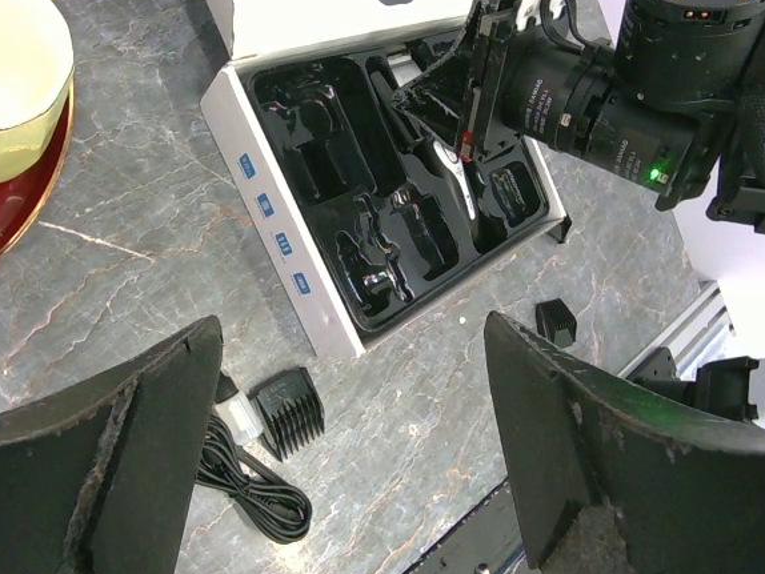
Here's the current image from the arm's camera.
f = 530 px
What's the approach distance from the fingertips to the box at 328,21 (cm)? Roughly 28.9 centimeters ahead of the tips.
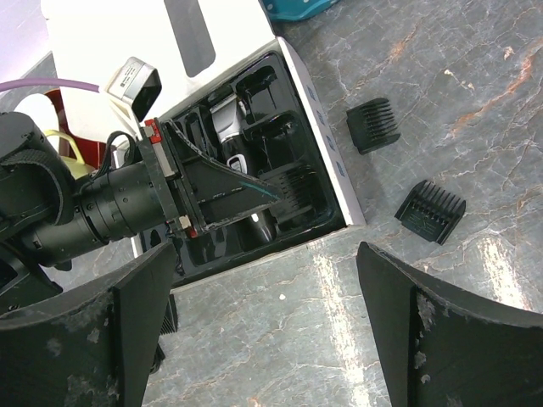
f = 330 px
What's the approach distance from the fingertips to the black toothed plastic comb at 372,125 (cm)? Roughly 19.9 centimeters ahead of the tips.
